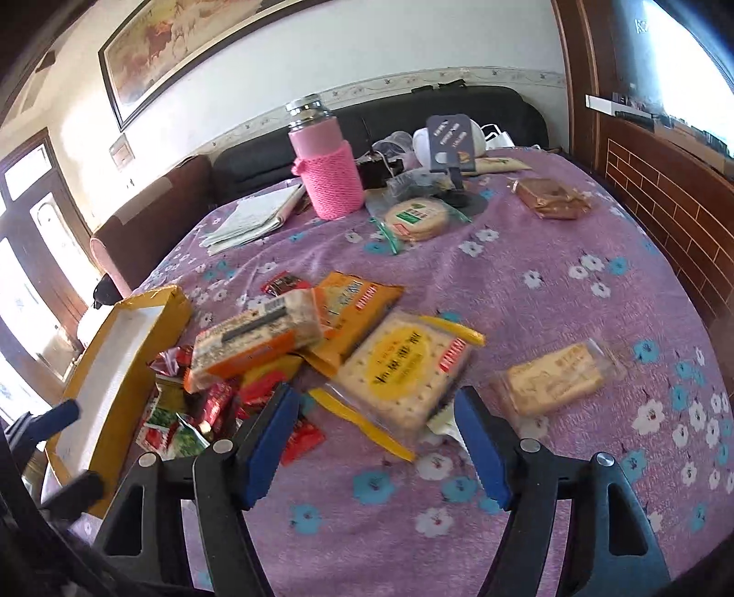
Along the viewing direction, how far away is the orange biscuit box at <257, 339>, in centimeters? The camera is 19.3 cm from the orange biscuit box at <257, 339>.
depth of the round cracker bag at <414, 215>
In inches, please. It's 12.6 in away.
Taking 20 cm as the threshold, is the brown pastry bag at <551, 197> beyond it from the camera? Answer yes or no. Yes
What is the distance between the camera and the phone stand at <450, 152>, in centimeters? Around 30.3 cm.
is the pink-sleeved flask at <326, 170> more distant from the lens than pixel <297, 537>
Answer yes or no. Yes
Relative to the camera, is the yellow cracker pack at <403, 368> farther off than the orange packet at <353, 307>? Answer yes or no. No
